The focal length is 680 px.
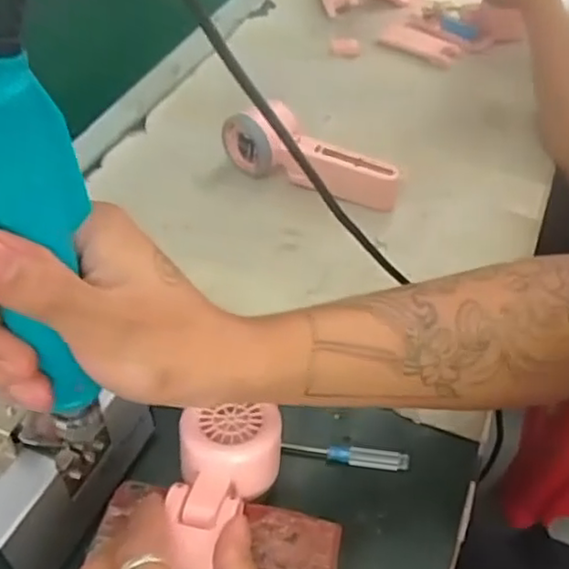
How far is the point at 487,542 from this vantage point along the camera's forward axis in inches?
22.55

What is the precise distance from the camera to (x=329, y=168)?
1.991 ft

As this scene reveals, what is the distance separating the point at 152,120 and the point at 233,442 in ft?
1.36

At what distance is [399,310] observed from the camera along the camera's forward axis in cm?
35.3

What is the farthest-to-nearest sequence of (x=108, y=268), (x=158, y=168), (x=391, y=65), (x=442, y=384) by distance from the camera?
(x=391, y=65), (x=158, y=168), (x=442, y=384), (x=108, y=268)

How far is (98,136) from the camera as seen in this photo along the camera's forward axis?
2.346 ft

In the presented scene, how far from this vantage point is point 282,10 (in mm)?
893

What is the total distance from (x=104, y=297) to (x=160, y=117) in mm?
471

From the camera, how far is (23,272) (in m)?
0.24

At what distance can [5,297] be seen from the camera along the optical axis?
9.46 inches

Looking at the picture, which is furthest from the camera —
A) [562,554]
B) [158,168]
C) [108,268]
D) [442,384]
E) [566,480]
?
[566,480]

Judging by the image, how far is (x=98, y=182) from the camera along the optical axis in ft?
2.07

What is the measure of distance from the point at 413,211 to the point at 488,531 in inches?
11.62

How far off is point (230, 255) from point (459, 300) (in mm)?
275

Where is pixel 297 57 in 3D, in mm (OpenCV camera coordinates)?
(16, -272, 817)

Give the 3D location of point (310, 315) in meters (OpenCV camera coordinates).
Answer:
(0.013, 0.016, 0.340)

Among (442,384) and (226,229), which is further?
(226,229)

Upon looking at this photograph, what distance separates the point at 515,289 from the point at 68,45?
3.269 ft

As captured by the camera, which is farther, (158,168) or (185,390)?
(158,168)

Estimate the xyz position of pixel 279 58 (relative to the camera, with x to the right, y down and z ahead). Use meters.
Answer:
(-0.006, -0.265, 0.805)

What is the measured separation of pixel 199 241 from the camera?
0.60 m

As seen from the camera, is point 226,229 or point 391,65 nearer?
point 226,229

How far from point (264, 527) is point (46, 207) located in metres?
0.22
